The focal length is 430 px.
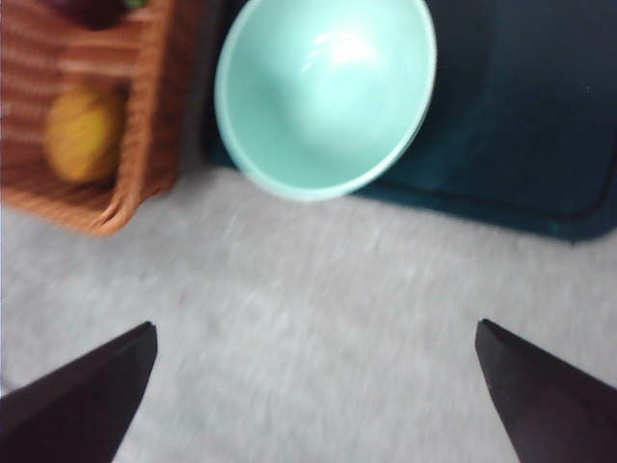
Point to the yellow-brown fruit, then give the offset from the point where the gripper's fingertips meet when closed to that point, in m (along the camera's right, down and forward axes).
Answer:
[85, 132], offset (-0.163, -0.098, 0.183)

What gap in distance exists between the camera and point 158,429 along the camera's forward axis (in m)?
0.347

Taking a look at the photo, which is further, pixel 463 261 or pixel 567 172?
pixel 463 261

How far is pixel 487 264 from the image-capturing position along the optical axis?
0.788ft

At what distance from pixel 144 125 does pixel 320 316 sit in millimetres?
165

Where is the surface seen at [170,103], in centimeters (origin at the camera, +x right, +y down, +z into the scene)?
(-10.0, -8.7, 29.8)

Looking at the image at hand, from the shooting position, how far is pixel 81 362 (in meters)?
0.097

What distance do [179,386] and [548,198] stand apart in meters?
0.285

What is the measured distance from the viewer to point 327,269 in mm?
282

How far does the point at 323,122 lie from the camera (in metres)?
0.274

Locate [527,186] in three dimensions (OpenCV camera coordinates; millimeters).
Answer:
(111, -23, 228)

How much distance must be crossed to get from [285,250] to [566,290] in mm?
166

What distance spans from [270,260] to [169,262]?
0.303ft

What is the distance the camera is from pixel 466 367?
0.246 metres

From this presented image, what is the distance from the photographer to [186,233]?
1.094 feet

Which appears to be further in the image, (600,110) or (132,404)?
(600,110)

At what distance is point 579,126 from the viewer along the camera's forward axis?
0.715ft

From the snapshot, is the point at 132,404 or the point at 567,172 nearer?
the point at 132,404
